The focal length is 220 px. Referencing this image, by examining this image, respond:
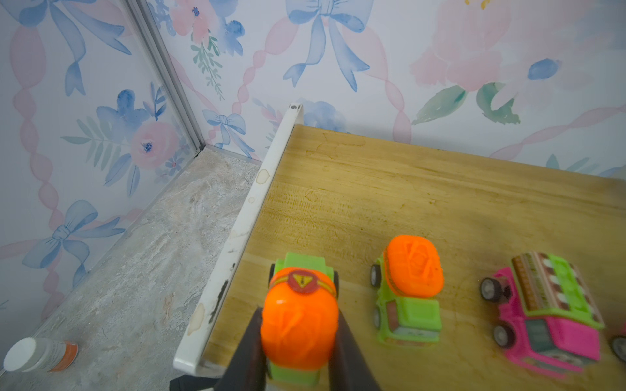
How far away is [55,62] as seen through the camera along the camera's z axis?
383 mm

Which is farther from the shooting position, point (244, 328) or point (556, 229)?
point (556, 229)

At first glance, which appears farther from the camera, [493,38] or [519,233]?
[493,38]

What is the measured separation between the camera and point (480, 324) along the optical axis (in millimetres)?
128

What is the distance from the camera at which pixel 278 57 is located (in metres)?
0.440

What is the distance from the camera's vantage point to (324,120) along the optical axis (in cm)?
50.2

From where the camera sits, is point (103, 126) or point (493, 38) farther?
point (103, 126)

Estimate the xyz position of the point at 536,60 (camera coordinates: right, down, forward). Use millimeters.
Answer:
(333, -173, 303)

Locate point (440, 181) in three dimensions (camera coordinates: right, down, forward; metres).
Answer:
(0.124, -0.011, 0.187)

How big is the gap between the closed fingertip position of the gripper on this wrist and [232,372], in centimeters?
3.7

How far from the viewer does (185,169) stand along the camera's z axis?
2.147ft

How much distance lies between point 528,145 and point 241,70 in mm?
567

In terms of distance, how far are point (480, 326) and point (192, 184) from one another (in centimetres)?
64.6

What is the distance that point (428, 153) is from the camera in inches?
8.07

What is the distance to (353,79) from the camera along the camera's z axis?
16.35 inches

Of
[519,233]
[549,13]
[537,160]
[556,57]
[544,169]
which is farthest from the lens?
[537,160]

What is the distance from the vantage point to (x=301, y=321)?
0.070 meters

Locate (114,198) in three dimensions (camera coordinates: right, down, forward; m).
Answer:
(-0.450, 0.009, 0.545)

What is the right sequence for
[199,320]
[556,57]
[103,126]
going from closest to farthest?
[199,320] → [556,57] → [103,126]

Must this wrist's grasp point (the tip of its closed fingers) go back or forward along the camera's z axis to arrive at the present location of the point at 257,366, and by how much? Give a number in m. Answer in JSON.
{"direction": "back", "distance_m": 0.025}

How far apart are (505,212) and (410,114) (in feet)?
0.987

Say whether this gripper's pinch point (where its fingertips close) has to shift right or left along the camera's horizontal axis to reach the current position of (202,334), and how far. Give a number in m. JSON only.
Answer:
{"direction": "left", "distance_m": 0.044}

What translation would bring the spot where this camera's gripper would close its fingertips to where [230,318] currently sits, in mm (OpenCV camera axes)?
(-38, 18, 37)

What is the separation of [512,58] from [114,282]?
0.801m

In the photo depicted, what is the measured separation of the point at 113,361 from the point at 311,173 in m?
0.499

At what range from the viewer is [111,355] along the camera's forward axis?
401 mm

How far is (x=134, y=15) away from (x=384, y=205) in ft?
2.028
